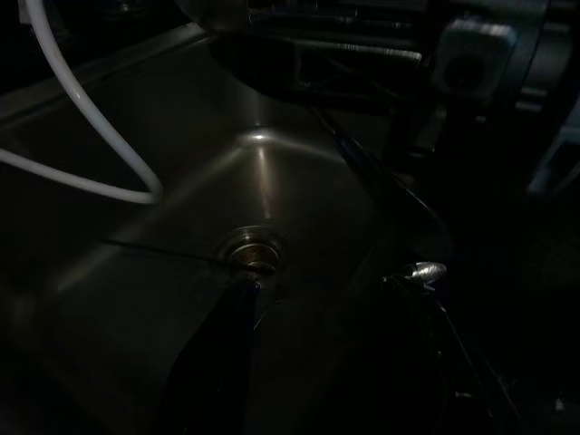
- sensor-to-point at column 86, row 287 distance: 15 in
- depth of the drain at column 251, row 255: 17 in
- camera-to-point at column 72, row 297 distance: 15 in
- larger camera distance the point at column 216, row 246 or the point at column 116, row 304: the point at column 216, row 246
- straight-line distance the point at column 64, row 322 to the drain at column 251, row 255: 8 in
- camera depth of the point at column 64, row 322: 14 in
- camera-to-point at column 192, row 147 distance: 20 in
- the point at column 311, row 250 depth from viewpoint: 17 in
